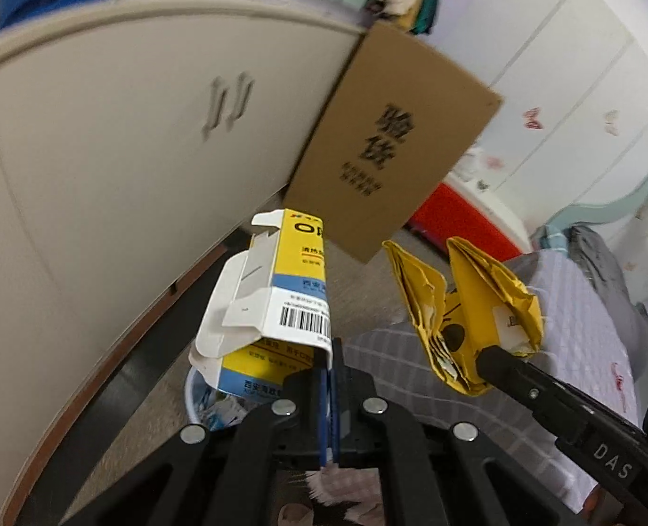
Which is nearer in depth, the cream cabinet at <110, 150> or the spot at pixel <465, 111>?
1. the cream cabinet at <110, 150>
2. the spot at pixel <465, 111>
1.

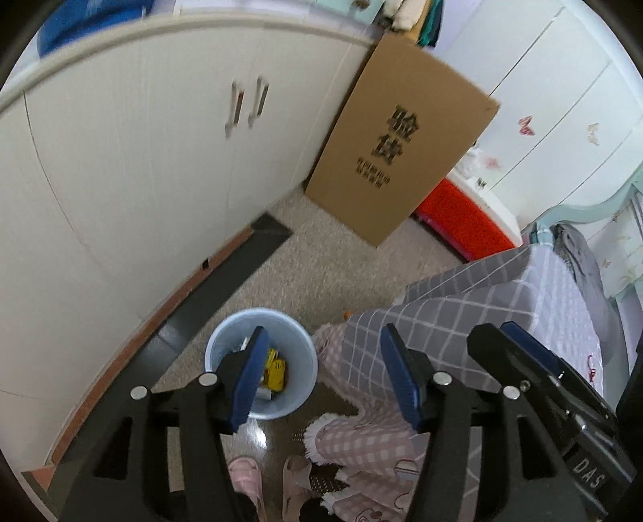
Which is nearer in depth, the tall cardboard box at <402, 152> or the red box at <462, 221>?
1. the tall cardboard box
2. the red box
1.

